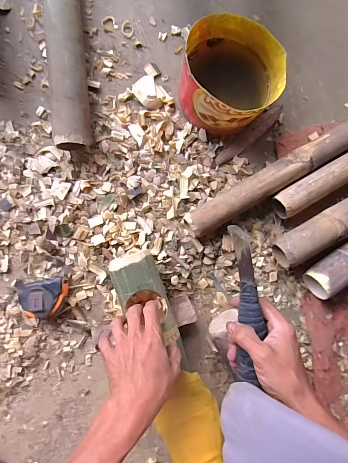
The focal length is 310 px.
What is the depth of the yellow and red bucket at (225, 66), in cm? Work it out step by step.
Edge pixels: (230, 13), (230, 134)
Actual span ≈ 19.7 cm
Span in pixels = 134 - 13 = 121 px
Depth = focal length · actual span / span in pixels = 310 · 19.7 / 121 = 50.5 cm
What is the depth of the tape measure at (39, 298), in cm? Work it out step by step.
Edge pixels: (16, 292), (68, 292)
Actual span ≈ 8.1 cm
Span in pixels = 68 - 16 = 52 px
Depth = focal length · actual span / span in pixels = 310 · 8.1 / 52 = 48.3 cm
